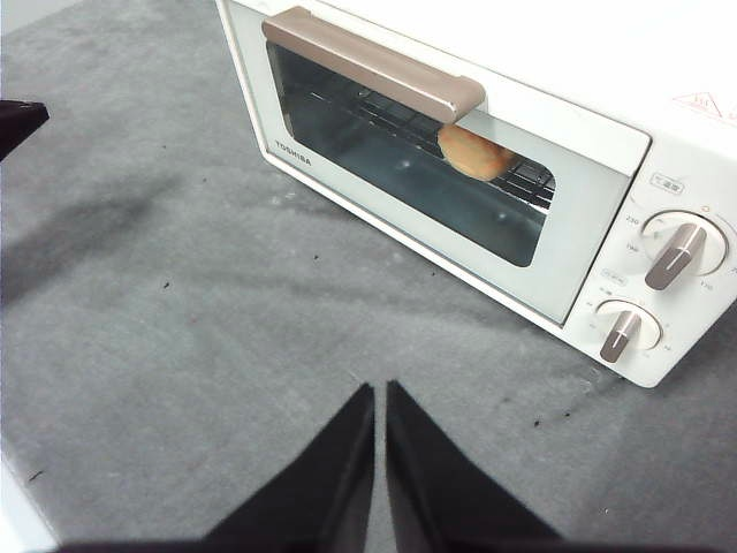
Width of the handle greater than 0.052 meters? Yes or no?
no
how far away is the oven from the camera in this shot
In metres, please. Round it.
0.28 meters
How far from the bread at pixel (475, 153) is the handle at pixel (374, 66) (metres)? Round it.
0.09 meters
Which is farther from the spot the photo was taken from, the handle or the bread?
the bread
